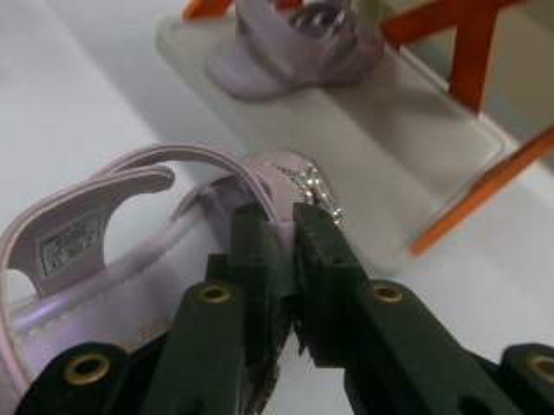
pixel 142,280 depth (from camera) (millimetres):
156
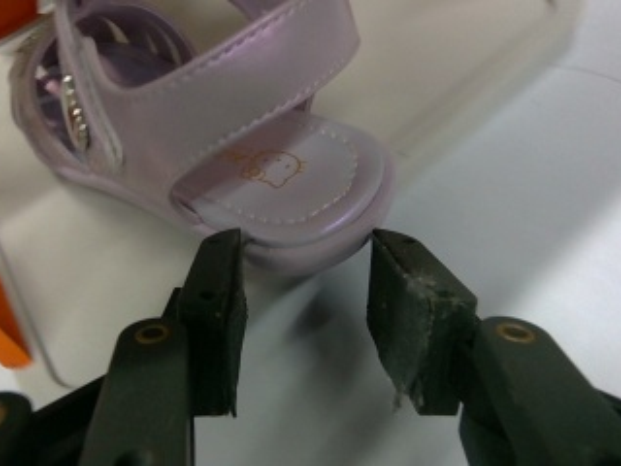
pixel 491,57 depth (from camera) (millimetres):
165
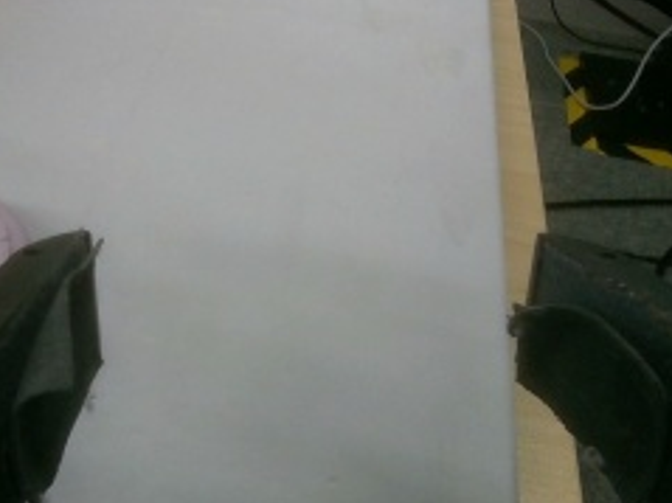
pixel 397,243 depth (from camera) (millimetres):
174
